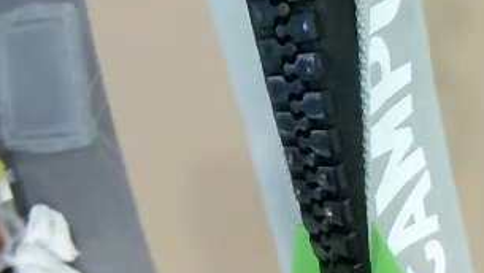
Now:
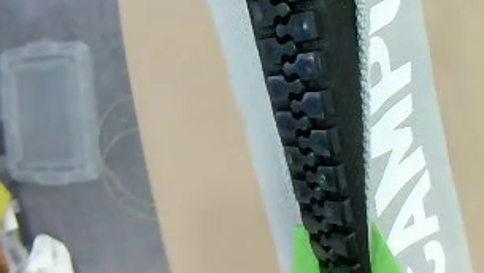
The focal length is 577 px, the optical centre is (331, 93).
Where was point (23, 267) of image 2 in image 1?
[20, 239]
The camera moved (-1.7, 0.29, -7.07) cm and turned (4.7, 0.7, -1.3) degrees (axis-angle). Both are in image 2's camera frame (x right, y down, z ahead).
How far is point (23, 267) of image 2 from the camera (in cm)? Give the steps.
In image 1: (20, 239)
Lens distortion: too large to triangulate
Depth by eye ≈ 152.1 cm
